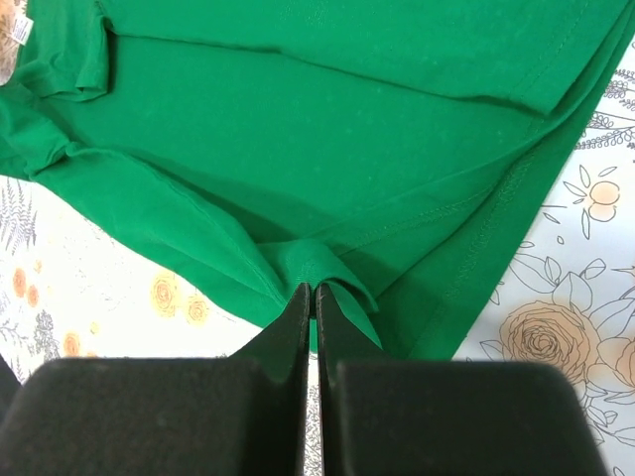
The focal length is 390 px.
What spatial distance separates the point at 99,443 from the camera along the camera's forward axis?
0.030 meters

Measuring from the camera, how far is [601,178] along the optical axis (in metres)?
0.167

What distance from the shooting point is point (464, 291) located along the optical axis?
197mm

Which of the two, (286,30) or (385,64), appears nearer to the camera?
(385,64)

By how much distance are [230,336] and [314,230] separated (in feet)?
0.352

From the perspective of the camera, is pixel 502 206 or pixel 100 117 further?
pixel 100 117

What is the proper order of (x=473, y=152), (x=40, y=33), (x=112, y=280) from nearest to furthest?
(x=473, y=152) < (x=112, y=280) < (x=40, y=33)

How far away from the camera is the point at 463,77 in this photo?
0.626 ft

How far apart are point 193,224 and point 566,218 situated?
23.9 cm

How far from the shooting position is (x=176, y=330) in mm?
320

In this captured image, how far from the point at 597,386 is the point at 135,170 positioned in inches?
13.77

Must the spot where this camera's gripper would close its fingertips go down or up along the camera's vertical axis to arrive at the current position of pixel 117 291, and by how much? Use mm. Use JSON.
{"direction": "down", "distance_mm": 27}

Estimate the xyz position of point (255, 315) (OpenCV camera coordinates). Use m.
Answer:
(-0.042, 0.050, 0.263)

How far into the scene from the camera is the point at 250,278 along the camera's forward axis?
0.257m

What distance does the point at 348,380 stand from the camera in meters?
0.034

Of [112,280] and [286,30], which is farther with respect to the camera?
[112,280]

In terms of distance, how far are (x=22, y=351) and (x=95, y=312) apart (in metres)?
0.182

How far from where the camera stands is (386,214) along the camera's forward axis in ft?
0.710

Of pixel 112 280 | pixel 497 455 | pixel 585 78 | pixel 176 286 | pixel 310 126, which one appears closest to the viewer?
pixel 497 455

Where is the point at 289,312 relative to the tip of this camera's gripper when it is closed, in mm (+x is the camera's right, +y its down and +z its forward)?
(-7, 1, -38)

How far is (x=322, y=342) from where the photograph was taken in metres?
0.091

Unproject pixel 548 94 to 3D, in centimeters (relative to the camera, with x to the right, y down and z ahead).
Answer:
(9.9, -6.4, 16.6)

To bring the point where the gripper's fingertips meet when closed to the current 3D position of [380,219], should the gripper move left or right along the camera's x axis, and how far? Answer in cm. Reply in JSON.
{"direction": "right", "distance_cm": 3.6}

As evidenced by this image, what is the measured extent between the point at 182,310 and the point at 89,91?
244 mm

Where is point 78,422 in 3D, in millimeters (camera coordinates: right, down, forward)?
(-19, 14, 31)

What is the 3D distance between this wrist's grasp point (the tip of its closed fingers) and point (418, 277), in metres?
0.082

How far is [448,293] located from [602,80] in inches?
4.56
